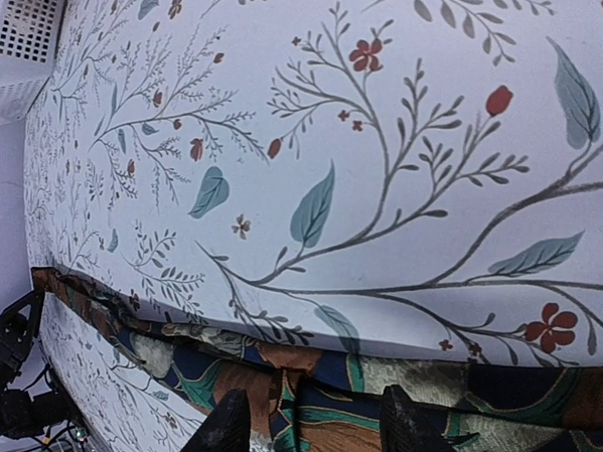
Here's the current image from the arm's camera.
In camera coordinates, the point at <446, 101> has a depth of 9.3 centimeters.
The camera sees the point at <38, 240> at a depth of 45.9 centimeters.
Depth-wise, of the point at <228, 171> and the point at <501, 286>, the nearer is the point at <501, 286>.
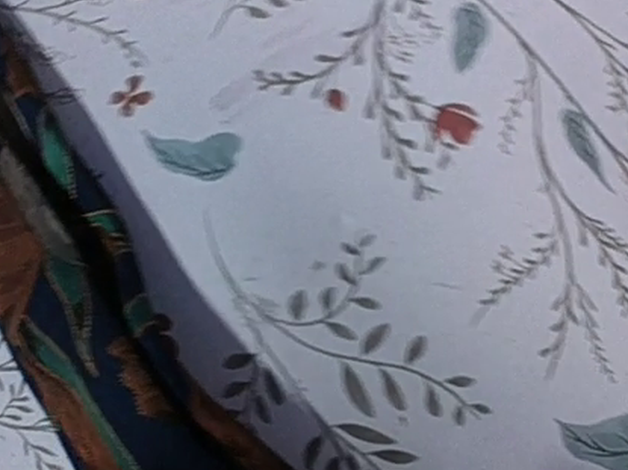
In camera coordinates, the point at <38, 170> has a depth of 12.4 centimeters.
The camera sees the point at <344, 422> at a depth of 11.3 centimeters.
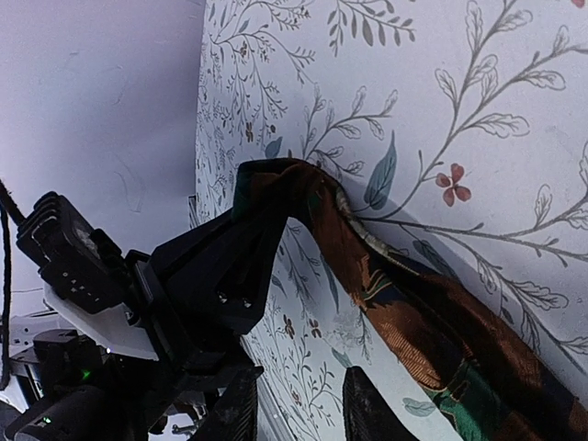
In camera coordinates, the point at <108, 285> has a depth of 11.3 centimeters.
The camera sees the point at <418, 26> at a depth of 9.3 centimeters.
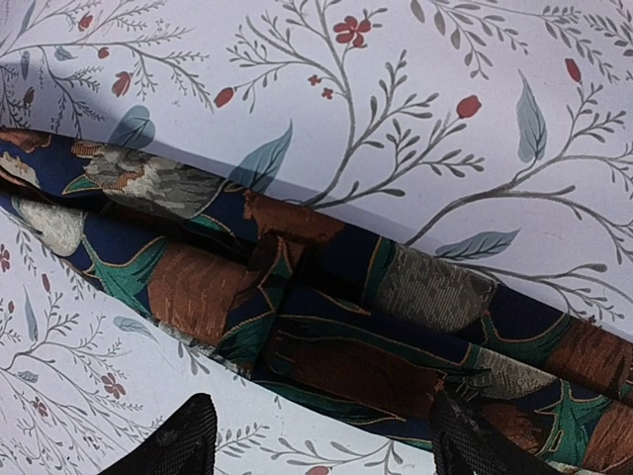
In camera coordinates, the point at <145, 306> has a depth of 11.0 centimeters.
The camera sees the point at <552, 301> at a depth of 9.9 centimeters.
